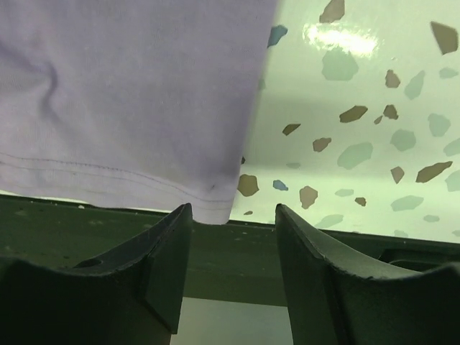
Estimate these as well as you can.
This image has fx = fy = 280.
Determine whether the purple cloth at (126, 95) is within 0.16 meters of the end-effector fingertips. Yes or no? yes
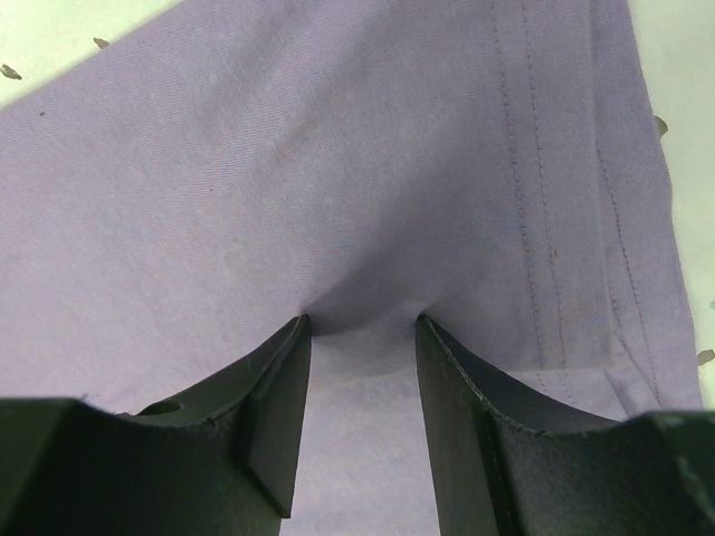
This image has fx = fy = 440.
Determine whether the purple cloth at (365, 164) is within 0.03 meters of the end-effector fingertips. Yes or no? no
